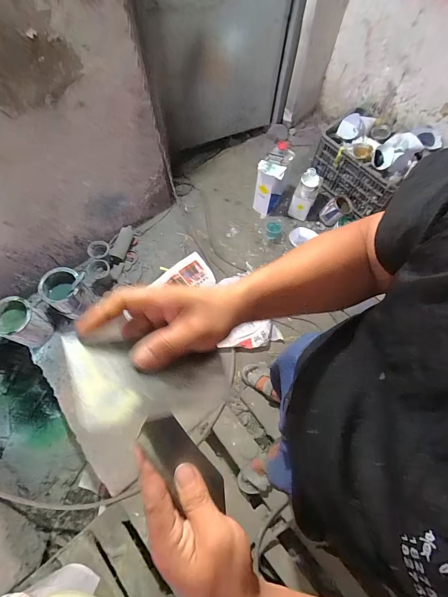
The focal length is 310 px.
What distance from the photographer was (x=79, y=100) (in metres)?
0.951

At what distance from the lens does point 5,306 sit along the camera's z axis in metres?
1.290

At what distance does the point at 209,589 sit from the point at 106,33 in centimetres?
118.9

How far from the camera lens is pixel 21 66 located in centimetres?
79.6

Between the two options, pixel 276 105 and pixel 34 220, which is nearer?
pixel 34 220

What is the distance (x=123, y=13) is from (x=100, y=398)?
107.0 cm

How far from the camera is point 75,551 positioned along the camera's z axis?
113.1cm

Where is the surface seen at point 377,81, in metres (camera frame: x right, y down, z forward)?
(0.787, -1.112, 1.577)

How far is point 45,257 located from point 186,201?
0.772 m

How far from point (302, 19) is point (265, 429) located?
6.152ft

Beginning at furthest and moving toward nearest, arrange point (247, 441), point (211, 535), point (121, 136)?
point (247, 441) > point (121, 136) > point (211, 535)

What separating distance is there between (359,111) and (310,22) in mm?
480

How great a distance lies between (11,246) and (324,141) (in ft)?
5.114

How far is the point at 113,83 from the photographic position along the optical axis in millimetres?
972

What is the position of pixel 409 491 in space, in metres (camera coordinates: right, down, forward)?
(0.134, 0.139, 0.222)

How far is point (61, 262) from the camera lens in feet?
4.717

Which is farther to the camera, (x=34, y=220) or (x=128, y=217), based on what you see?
(x=128, y=217)

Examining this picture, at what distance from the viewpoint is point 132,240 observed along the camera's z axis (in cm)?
158.9

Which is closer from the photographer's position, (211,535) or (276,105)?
(211,535)

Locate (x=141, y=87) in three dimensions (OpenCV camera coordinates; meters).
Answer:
(-0.282, -0.722, 1.052)

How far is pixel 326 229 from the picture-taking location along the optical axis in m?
1.708

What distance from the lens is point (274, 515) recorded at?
1168 millimetres

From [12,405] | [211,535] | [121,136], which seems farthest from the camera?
[12,405]
